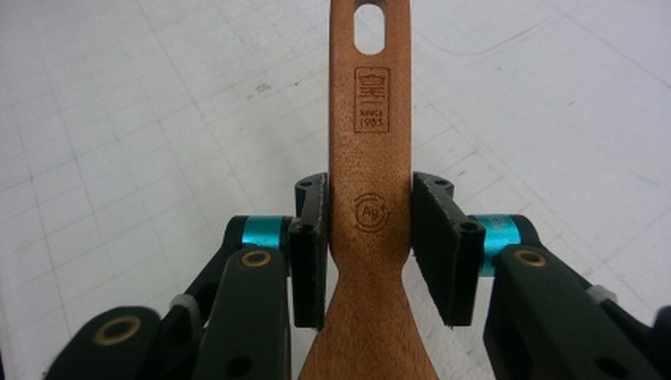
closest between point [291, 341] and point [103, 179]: point [291, 341]
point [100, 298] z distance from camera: 157 millimetres
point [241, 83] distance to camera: 214 millimetres
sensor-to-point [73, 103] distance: 209 millimetres
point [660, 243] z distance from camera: 166 millimetres
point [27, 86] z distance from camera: 216 millimetres
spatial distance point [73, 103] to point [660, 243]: 330 millimetres
